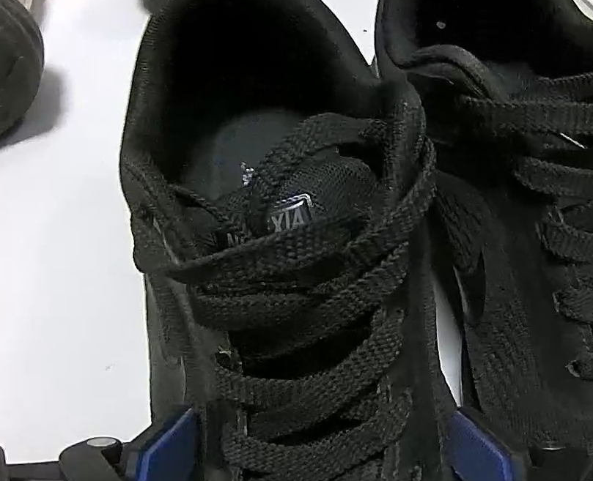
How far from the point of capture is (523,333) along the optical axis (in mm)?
147

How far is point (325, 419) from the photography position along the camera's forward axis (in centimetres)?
11.0

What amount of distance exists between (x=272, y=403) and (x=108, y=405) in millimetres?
140

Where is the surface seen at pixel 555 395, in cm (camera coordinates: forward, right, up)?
(14.1, 7.5, -4.4)

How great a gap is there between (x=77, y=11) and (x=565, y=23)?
1.095 ft

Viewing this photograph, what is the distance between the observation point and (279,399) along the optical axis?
0.108m

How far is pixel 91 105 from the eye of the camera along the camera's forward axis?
1.012 feet

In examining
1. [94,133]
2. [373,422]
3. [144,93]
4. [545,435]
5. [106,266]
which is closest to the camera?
[373,422]

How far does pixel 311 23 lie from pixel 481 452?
0.435ft

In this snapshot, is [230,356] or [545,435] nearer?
[230,356]

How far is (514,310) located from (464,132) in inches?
2.09

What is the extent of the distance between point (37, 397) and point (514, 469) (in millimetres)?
212

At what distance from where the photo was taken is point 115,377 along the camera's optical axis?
0.739 feet

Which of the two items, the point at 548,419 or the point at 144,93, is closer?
the point at 548,419

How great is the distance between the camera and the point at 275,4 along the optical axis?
6.55 inches

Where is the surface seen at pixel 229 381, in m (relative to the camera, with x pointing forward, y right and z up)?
(0.111, -0.014, -0.029)

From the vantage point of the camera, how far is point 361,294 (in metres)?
0.109

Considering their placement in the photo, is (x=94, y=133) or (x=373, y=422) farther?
(x=94, y=133)

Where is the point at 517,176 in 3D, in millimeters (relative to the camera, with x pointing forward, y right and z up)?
(137, 59, 18)

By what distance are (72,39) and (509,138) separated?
322 mm

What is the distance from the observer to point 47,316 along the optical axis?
243 millimetres

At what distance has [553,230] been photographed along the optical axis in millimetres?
136

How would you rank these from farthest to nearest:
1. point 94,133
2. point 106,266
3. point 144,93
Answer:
point 94,133 → point 106,266 → point 144,93
